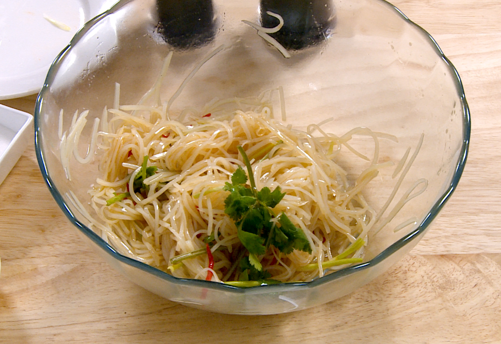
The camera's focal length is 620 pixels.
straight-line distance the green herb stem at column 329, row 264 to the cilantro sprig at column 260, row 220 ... 4.6 cm
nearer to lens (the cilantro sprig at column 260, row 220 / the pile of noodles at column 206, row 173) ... the cilantro sprig
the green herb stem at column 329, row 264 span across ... 0.4 cm
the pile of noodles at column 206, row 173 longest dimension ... 21.0 cm
